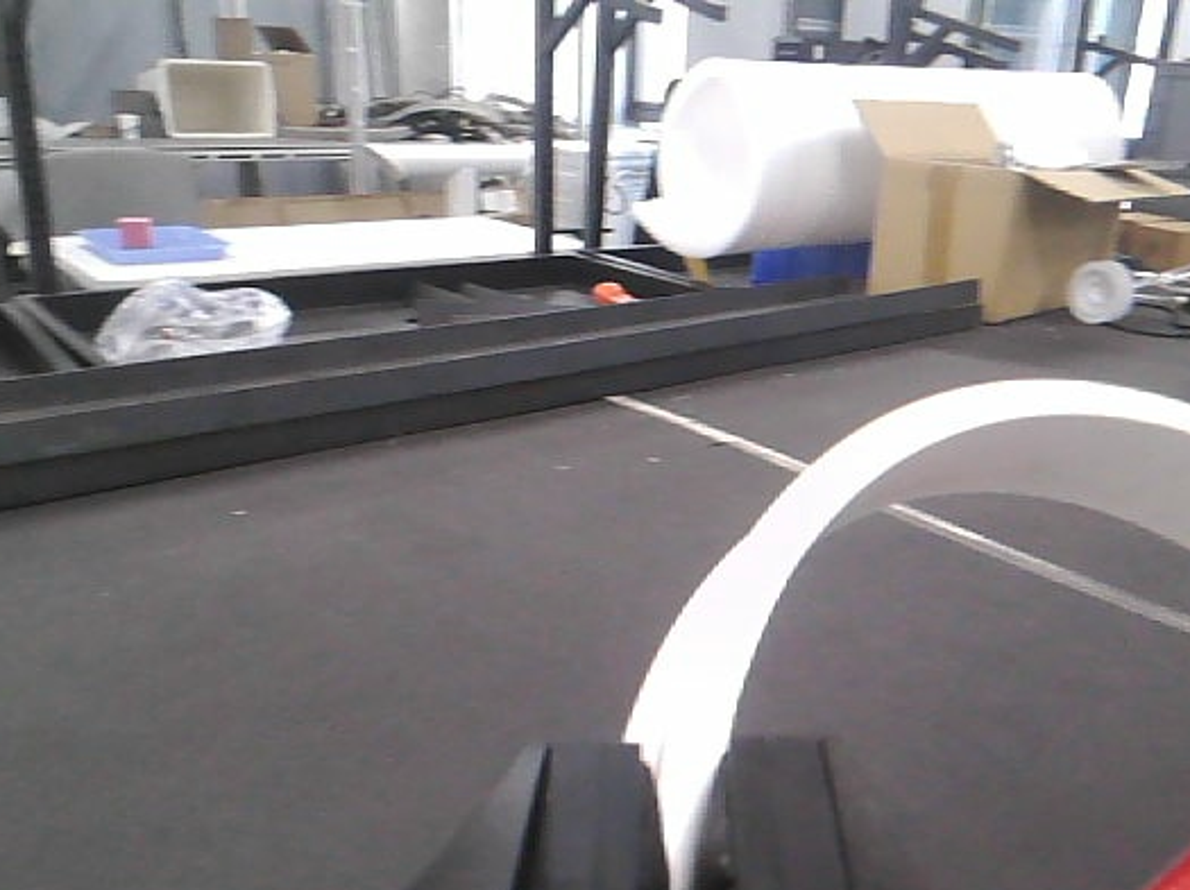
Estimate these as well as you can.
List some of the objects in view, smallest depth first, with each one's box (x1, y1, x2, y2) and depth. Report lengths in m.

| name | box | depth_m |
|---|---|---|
| clear plastic bag | [95, 279, 292, 362] | 1.283 |
| cardboard box | [859, 102, 1190, 322] | 1.858 |
| large white roll | [635, 59, 1124, 258] | 1.877 |
| white tape roll | [1068, 260, 1136, 324] | 1.908 |

